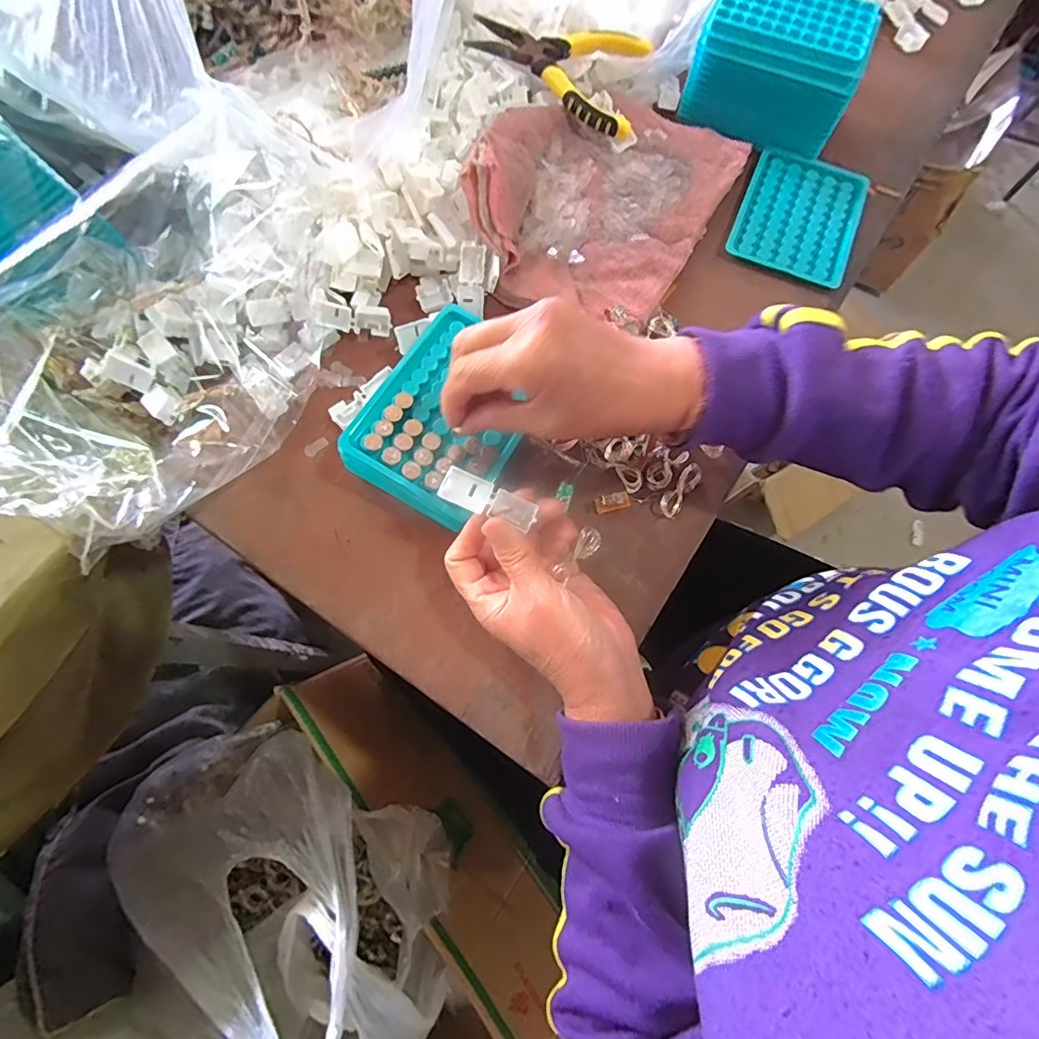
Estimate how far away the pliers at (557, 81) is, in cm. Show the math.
Edge pixels: (473, 17), (649, 54)
Real size parallel to the image plane ~ 15.9 cm
Size in pixels = sqrt((649 - 473)**2 + (54 - 17)**2) = 180 px
Focal length ~ 510 px
Depth = focal length * real size / size in pixels = 510 * 15.9 / 180 = 45.0 cm
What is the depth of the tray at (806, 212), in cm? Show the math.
Edge pixels: (742, 199), (856, 236)
Real size parallel to the image plane ~ 10.2 cm
Size in pixels = sqrt((856 - 742)**2 + (236 - 199)**2) = 120 px
Depth = focal length * real size / size in pixels = 510 * 10.2 / 120 = 43.4 cm
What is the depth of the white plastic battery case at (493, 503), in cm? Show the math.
Edge pixels: (442, 479), (535, 522)
Real size parallel to the image plane ~ 5.8 cm
Size in pixels = sqrt((535 - 442)**2 + (522 - 479)**2) = 102 px
Depth = focal length * real size / size in pixels = 510 * 5.8 / 102 = 29.0 cm
